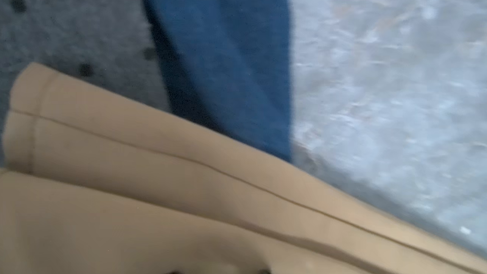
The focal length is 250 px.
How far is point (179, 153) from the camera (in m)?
0.11
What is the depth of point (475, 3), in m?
0.12
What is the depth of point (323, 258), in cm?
11.3
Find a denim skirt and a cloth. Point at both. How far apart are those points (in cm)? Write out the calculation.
Denim skirt: pixel (219, 28), depth ≈ 9.8 cm
Cloth: pixel (133, 224), depth ≈ 9.7 cm
Difference in the image plane ≈ 7.8 cm
Depth difference = 9.8 − 9.7 = 0.1 cm
Distance = √(difference in the image plane² + depth difference²) = √(7.8² + 0.1²) = 7.8 cm
